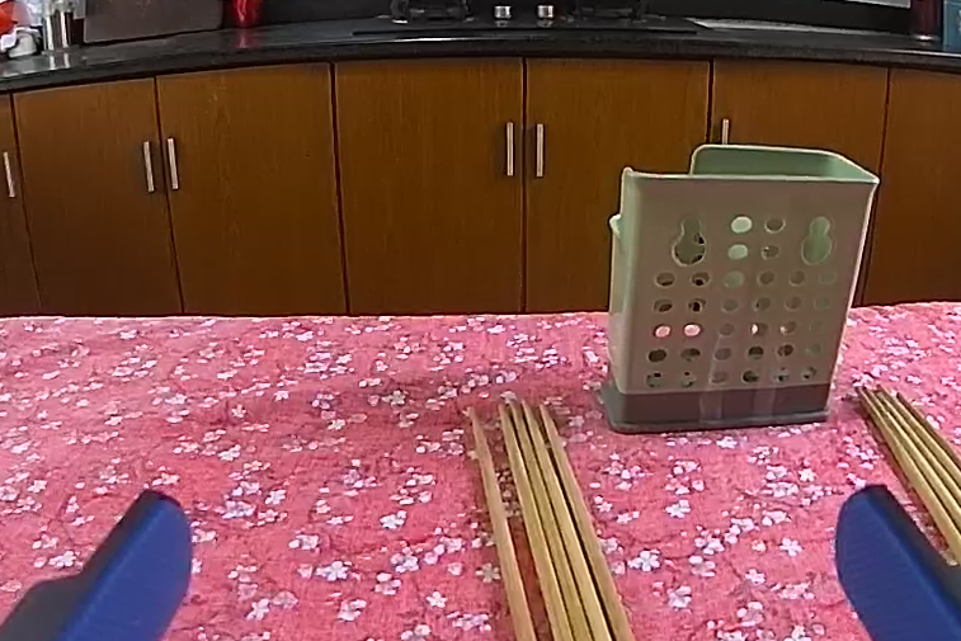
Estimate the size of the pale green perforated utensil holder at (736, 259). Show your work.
Physical size ≈ 15.5 cm
Edge pixels: (732, 426), (746, 146)
Apparent size = √((746 − 732)² + (426 − 146)²) = 280 px
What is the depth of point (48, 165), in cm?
149.6
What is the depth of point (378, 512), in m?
0.34
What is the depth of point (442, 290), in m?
1.66
